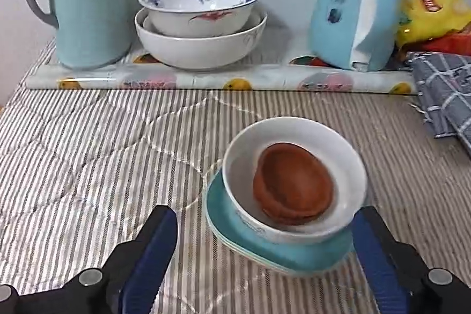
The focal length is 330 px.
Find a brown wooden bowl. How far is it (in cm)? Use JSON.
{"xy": [292, 185], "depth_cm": 28.5}
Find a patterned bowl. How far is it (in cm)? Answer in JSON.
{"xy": [194, 1], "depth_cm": 52.1}
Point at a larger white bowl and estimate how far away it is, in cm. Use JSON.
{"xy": [182, 52], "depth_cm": 40.8}
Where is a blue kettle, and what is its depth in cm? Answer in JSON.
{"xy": [89, 16], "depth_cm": 41.0}
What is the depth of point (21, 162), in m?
0.33
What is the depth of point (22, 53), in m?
0.56
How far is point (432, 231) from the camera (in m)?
0.33
